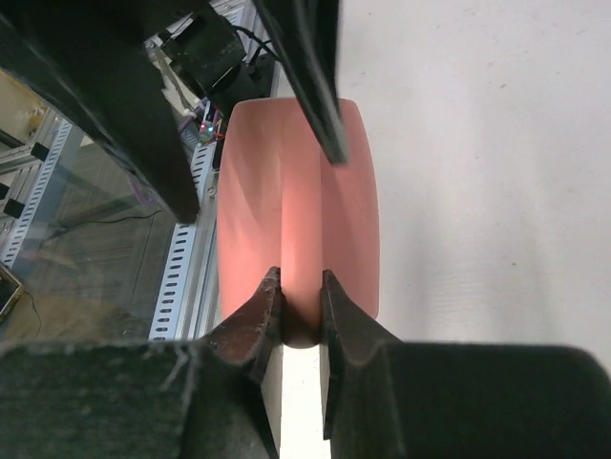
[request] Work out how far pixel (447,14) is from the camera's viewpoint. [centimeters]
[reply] 45.4 centimeters
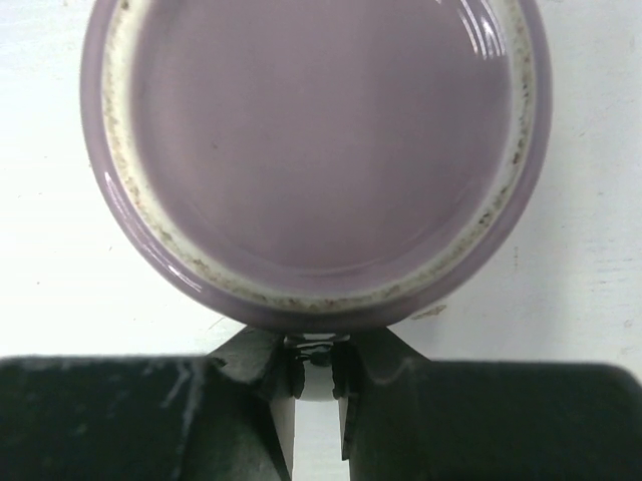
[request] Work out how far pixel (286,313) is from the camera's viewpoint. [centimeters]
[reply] 7.0 centimeters
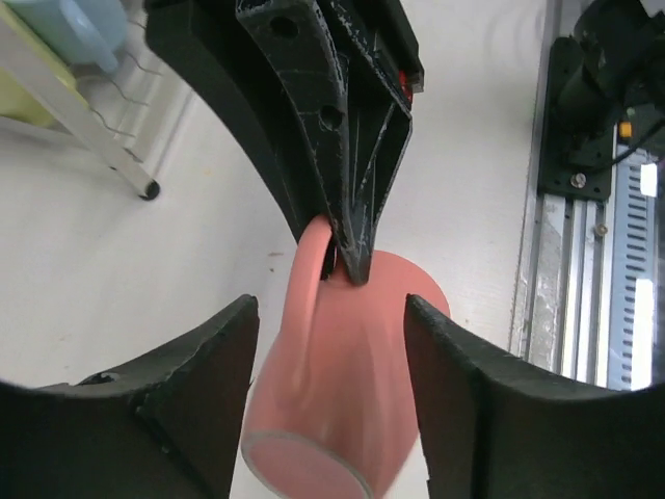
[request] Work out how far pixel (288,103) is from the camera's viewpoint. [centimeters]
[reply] 15.2 centimeters
